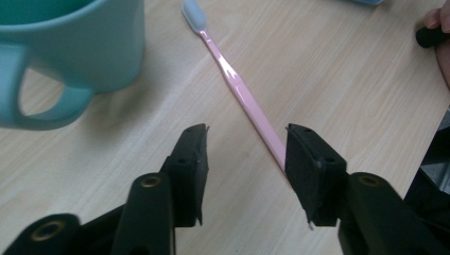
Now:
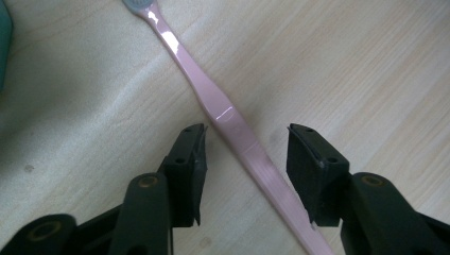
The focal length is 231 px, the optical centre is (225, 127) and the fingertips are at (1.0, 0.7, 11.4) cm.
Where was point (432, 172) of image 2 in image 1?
[384, 112]
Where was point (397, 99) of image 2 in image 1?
[346, 68]
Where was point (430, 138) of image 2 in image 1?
[376, 89]
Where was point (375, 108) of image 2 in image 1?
[333, 74]
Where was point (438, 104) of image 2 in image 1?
[374, 70]
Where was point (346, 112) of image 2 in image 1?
[315, 77]
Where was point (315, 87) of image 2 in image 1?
[294, 64]
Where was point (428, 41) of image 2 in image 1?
[355, 36]
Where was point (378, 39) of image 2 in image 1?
[325, 37]
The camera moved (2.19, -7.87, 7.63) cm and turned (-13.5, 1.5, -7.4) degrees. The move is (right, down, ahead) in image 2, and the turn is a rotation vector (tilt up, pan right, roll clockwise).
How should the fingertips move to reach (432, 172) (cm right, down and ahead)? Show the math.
Same point in image 1: (384, 112)
Lens distortion: small
Corrected for the turn = (384, 112) rotated by (13.5, -1.5, 7.4) degrees = (384, 77)
Disparity in y = 77 − 172 = -95 px
Pixels from centre = 77 − 127 = -50 px
Depth = (focal length × move down − pixels from centre × move ahead) / disparity = (231 × (-7.87) − (-50) × 7.63) / (-95) = (-1817.97 − (-381.5)) / (-95) = -1436.47 / (-95) = 15.1 cm
Right of the camera ≈ 13.7 cm
Down from the camera ≈ 3.0 cm
Offset = (right, down, depth) − fingertips = (13.7, 3.0, 15.1) − (1.0, 0.7, 11.4) = (12.7, 2.3, 3.7) cm
If I closed now, would that point be between the fingertips? no
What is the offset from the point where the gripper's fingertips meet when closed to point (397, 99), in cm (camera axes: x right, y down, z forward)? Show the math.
Same point in image 1: (346, 68)
Lens distortion: small
Corrected for the turn = (346, 68) rotated by (13.5, -1.5, 7.4) degrees = (359, 24)
Disparity in y = 24 − 99 = -75 px
Pixels from centre = 24 − 127 = -103 px
Depth = (focal length × move down − pixels from centre × move ahead) / disparity = (231 × (-7.87) − (-103) × 7.63) / (-75) = (-1817.97 − (-785.89)) / (-75) = -1032.08 / (-75) = 13.8 cm
Right of the camera = (x − centre x) × depth / focal length = (397 − 225) × 13.8 / 231 = 10.3 cm
Down from the camera = (y − centre y) × depth / focal length = (99 − 127) × 13.8 / 231 = -1.7 cm
Offset = (right, down, depth) − fingertips = (10.3, -1.7, 13.8) − (1.0, 0.7, 11.4) = (9.3, -2.4, 2.4) cm
If I closed now, would that point be between the fingertips? no
